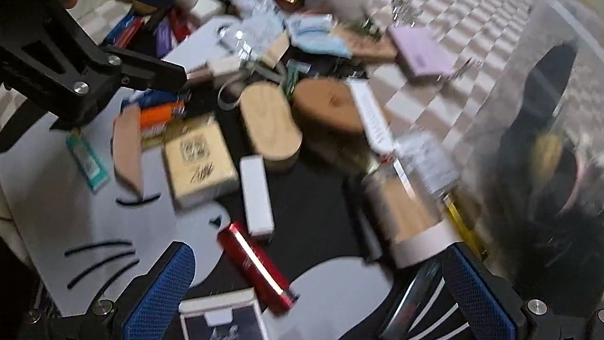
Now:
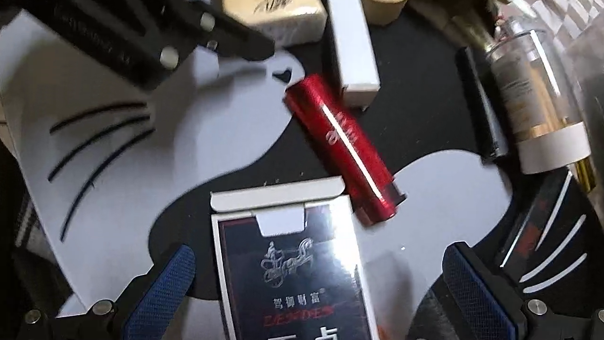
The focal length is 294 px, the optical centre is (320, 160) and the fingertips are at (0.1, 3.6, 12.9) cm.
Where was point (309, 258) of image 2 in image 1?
[236, 336]
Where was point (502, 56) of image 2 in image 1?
[371, 184]
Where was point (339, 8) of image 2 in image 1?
[248, 170]
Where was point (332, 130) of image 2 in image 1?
[247, 259]
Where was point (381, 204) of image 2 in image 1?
[282, 302]
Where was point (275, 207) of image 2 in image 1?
[215, 308]
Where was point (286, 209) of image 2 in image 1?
[221, 309]
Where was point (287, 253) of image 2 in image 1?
[223, 334]
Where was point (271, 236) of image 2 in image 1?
[214, 325]
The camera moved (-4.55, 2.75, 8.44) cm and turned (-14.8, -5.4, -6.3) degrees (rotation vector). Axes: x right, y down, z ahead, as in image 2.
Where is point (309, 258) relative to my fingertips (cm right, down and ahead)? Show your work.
Same point in image 1: (236, 336)
Lens distortion: too large to triangulate
Estimated depth ≈ 11.1 cm
Right of the camera ≈ -0.4 cm
Down from the camera ≈ 3.9 cm
Offset = (right, down, depth) - fingertips = (-0.4, 3.9, 11.1) - (0.1, 3.6, 12.9) = (-0.5, 0.3, -1.8) cm
Is that point where the fingertips would close? yes
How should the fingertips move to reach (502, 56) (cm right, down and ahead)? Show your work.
Same point in image 1: (371, 184)
Lens distortion: too large to triangulate
Estimated depth ≈ 14.0 cm
Right of the camera ≈ 10.6 cm
Down from the camera ≈ -6.0 cm
Offset = (right, down, depth) - fingertips = (10.6, -6.0, 14.0) - (0.1, 3.6, 12.9) = (10.5, -9.6, 1.1) cm
Is that point where the fingertips would close? no
